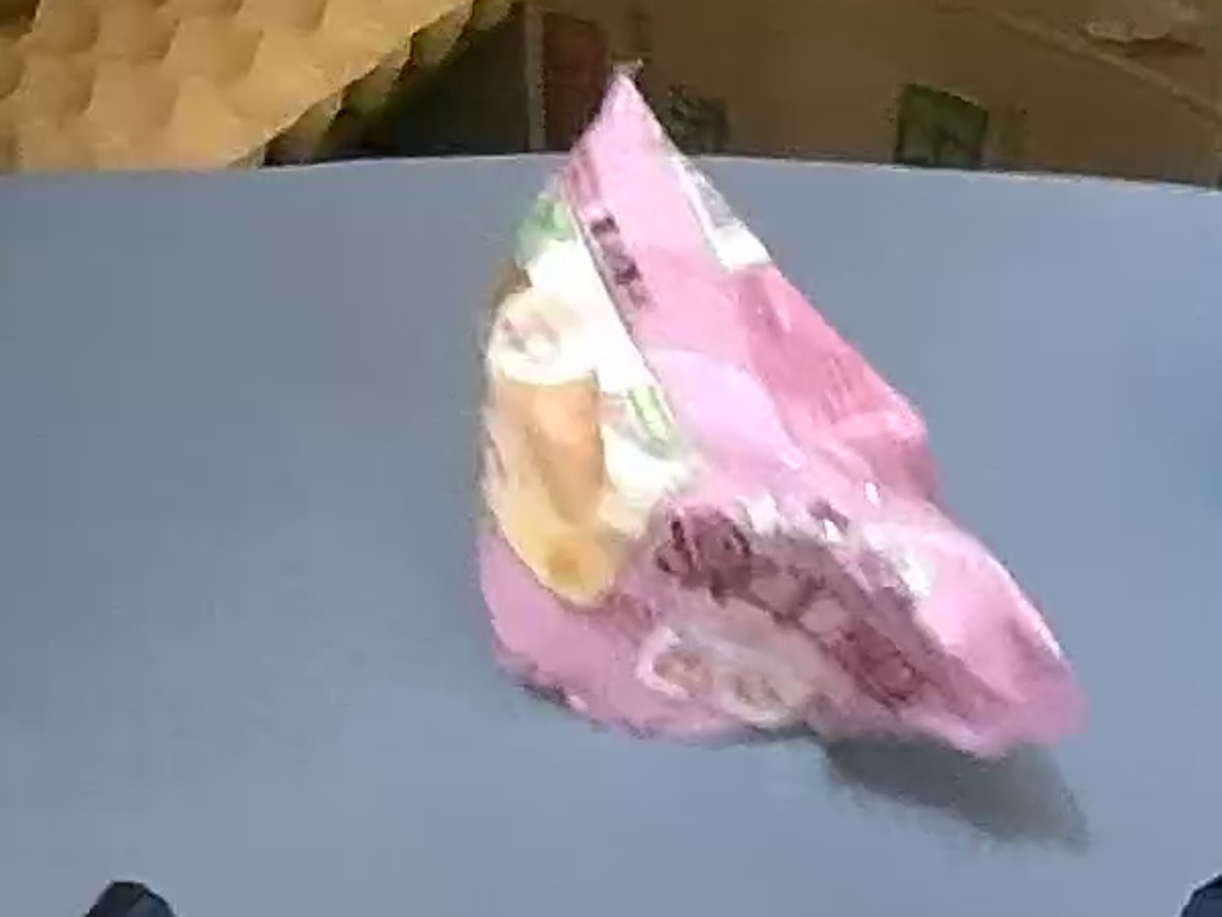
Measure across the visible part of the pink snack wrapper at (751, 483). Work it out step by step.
Actual size ≈ 7.0 cm
Edge pixels: (523, 681), (876, 376)
Apparent size = sqrt((876 - 523)^2 + (681 - 376)^2) = 467 px
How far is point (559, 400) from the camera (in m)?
0.174
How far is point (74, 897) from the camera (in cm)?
16.7
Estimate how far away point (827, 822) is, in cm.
18.0
